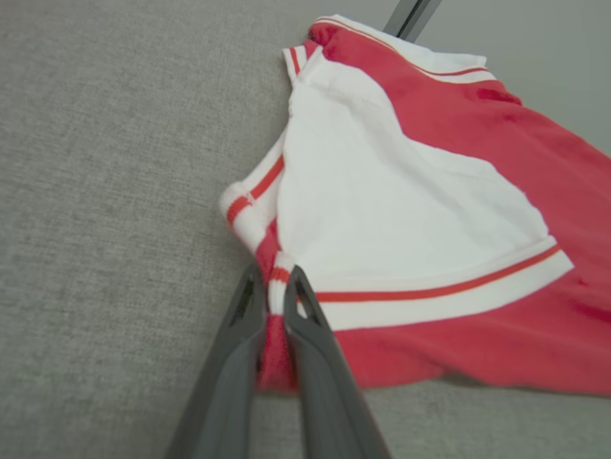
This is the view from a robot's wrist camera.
In this image, the red knit shirt at [530, 159] is behind the spot at [60, 39] by roughly 90 millimeters.
In this image, the spot at [599, 83] is behind the spot at [82, 412] by roughly 651 millimeters.
In this image, the spot at [480, 185] is behind the spot at [179, 216] by roughly 75 millimeters.
The 3D distance between the red knit shirt at [530, 159] and the spot at [480, 185] comes to 74 millimeters.
Along the camera's viewing axis, the spot at [368, 313] is 122 millimeters out.
The photo places the spot at [25, 48] at a depth of 133 millimeters.
